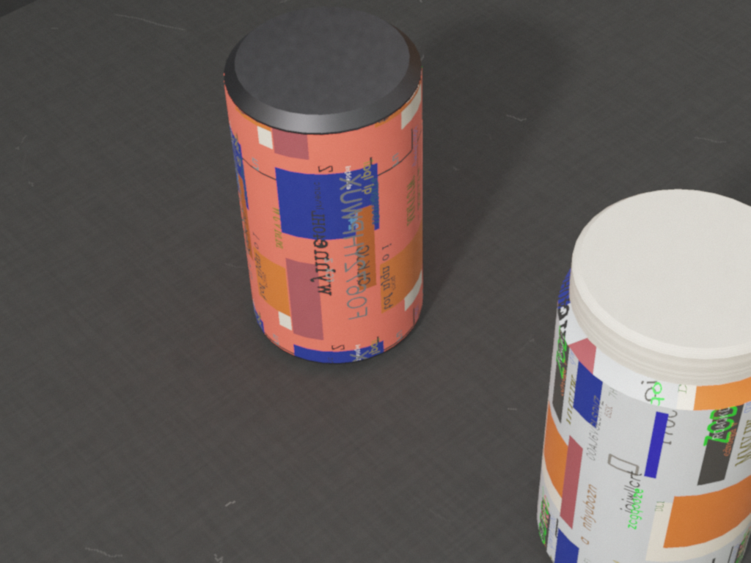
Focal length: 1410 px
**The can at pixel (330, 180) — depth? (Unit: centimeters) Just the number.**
46.3

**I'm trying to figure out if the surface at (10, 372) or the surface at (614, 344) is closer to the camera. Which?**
surface at (614, 344)

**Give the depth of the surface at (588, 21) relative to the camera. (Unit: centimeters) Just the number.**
68.0

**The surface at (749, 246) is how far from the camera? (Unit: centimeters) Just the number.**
39.2

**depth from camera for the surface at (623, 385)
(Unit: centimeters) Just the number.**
38.3

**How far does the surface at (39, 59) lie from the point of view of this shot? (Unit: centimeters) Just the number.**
67.1

